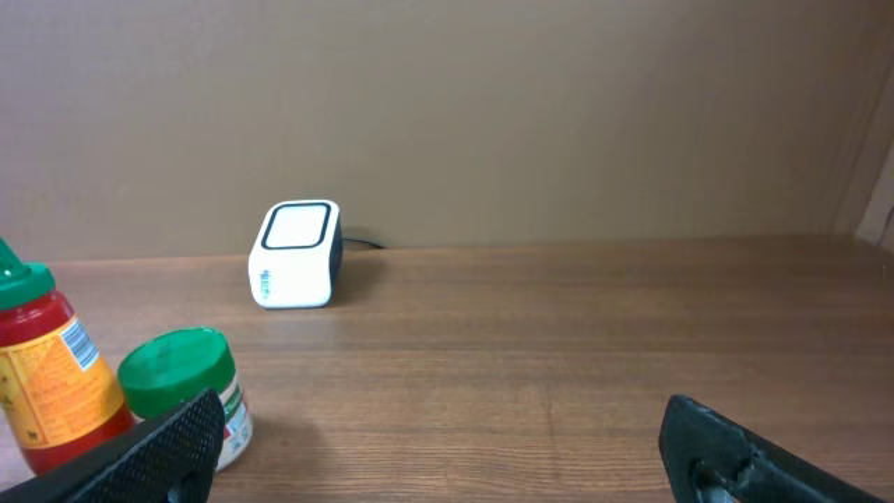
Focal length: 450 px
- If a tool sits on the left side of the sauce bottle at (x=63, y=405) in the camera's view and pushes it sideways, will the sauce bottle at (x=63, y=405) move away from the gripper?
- No.
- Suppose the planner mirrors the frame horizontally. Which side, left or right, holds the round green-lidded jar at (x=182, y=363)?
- Right.
